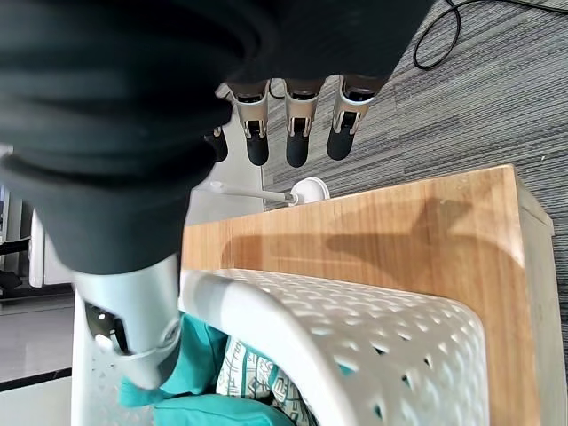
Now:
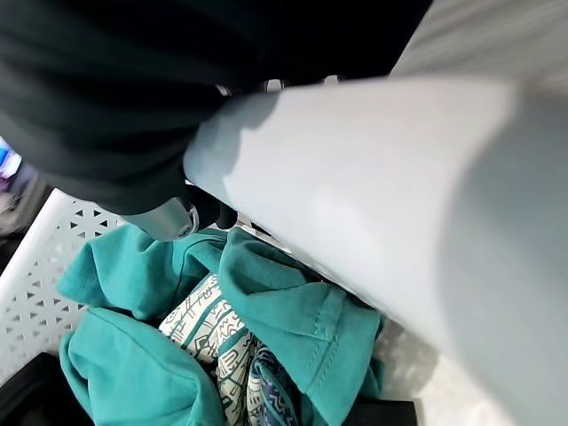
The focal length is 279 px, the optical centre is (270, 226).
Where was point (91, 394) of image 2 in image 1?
out of view
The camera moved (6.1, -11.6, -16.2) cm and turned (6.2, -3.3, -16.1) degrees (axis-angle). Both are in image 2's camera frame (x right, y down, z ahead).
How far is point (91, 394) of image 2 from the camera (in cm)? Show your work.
Same point in image 1: out of view, so can't triangulate
Estimated depth ≈ 15.3 cm
